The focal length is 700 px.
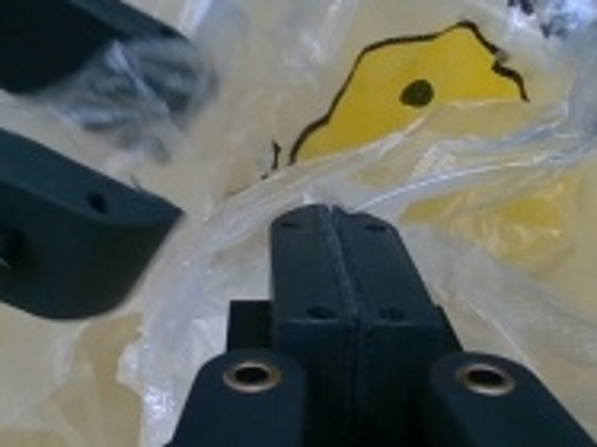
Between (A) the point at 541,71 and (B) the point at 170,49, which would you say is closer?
(B) the point at 170,49

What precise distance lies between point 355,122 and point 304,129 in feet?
0.039

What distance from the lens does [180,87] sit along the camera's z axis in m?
0.108

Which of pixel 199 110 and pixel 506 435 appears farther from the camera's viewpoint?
pixel 199 110

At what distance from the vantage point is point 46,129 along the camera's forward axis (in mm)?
108

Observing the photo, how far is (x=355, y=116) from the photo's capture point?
0.150 m

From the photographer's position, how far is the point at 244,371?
6.9cm

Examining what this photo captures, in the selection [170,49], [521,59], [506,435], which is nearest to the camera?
[506,435]

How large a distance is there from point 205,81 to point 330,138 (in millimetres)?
47

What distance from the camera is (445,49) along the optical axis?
5.54 inches

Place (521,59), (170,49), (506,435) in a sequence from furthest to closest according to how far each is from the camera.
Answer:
(521,59) → (170,49) → (506,435)

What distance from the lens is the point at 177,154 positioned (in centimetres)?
12.0

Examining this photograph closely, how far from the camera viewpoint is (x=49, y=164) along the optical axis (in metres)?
0.076

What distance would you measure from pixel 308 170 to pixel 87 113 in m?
0.051

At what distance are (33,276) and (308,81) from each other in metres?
0.077

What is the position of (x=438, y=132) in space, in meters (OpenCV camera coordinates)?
(0.029, -0.019, 0.148)

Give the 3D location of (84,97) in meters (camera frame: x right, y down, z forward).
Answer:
(-0.033, -0.020, 0.106)

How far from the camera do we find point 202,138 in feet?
0.405

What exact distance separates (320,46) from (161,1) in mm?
32

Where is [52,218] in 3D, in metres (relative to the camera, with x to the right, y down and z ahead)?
(-0.027, -0.001, 0.074)

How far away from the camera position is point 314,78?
140 mm

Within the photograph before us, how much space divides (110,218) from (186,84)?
0.128ft
